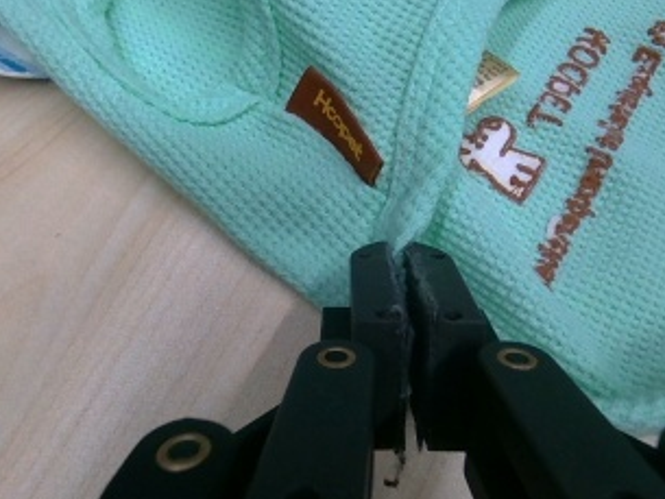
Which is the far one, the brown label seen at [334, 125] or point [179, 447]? brown label seen at [334, 125]
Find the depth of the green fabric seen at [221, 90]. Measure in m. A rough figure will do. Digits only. 0.12
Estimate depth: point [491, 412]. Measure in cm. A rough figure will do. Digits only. 6
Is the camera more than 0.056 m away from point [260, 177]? yep
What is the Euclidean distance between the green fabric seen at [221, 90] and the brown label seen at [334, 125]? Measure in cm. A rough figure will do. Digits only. 3
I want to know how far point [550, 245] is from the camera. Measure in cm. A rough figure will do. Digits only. 10
